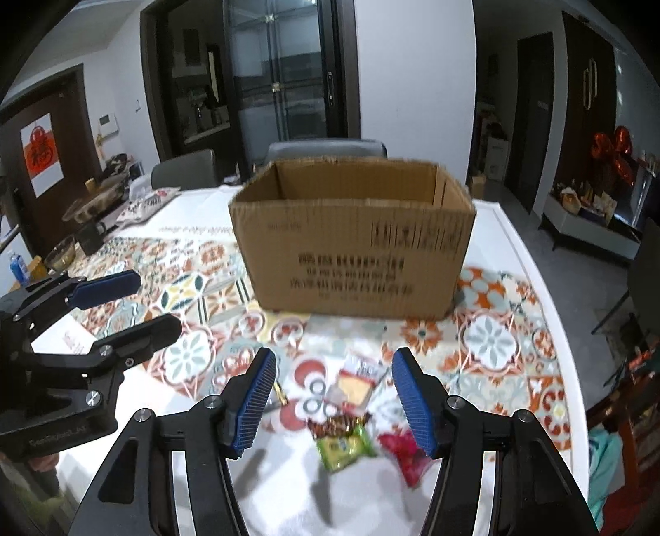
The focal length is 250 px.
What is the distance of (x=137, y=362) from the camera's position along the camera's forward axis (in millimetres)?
93

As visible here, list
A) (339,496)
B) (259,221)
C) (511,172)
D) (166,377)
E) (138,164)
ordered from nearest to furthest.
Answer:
1. (339,496)
2. (259,221)
3. (166,377)
4. (138,164)
5. (511,172)

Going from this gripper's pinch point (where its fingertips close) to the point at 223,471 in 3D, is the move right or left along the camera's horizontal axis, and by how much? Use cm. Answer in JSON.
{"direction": "left", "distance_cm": 3.1}

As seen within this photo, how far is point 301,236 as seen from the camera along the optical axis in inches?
9.16

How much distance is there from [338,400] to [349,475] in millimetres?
75

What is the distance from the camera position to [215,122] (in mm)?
2544

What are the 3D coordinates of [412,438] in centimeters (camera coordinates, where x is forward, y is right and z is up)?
(17.5, 6.5, -12.8)

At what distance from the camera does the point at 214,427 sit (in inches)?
2.60

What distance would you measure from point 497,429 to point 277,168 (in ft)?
1.200

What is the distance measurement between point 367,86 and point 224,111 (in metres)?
2.640

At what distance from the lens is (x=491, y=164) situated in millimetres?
2649

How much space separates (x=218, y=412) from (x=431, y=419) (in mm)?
71

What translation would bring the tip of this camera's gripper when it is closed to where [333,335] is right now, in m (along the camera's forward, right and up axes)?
(0.164, -0.001, -0.023)

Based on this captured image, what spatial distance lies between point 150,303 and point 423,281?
0.416 m

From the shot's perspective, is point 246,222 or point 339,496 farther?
point 246,222

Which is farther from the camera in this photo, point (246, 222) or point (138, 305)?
point (138, 305)

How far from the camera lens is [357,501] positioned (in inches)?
6.20

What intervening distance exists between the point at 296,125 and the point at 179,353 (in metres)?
1.484

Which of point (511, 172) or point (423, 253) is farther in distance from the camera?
point (511, 172)

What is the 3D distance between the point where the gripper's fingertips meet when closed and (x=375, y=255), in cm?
12.9

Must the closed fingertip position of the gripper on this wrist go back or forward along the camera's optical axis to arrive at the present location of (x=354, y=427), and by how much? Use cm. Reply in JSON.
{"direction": "forward", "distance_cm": 7.0}

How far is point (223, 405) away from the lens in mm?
74

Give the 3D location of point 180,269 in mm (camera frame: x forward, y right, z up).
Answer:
(410, -283, 26)

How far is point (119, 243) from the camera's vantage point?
0.542m

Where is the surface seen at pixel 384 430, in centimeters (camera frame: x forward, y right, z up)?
(20.7, 4.7, -13.7)

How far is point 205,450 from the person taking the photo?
0.178 ft

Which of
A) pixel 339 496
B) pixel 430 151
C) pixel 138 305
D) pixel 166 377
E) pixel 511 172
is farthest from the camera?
pixel 511 172
